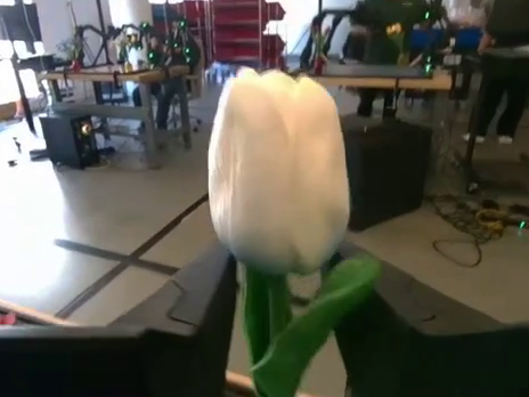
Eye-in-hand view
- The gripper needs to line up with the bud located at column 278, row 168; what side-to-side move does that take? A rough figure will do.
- left by 5 mm
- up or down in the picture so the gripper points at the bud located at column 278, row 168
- up
